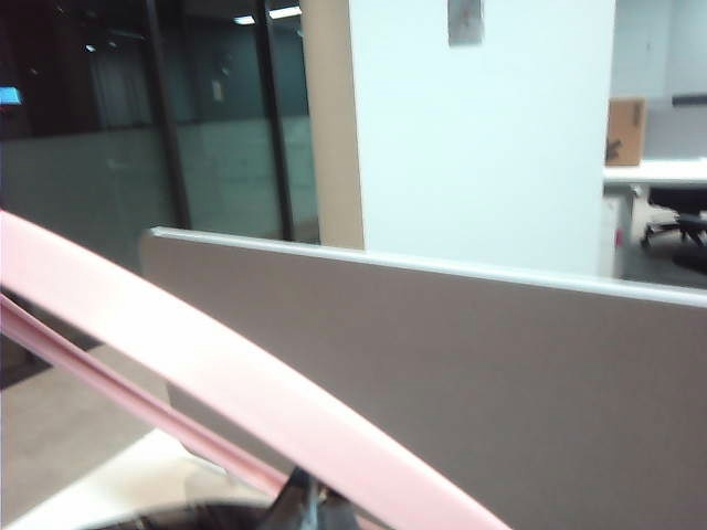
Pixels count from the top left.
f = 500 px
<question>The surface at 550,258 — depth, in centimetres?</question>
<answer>200.6 centimetres</answer>
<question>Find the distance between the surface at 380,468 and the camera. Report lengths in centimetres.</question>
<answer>9.1 centimetres</answer>
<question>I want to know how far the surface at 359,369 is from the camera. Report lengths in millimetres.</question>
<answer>494 millimetres</answer>
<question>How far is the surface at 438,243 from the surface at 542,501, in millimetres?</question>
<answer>1483 millimetres</answer>
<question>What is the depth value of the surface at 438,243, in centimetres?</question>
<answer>187.8 centimetres</answer>
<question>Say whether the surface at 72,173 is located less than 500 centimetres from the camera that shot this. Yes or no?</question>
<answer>Yes</answer>
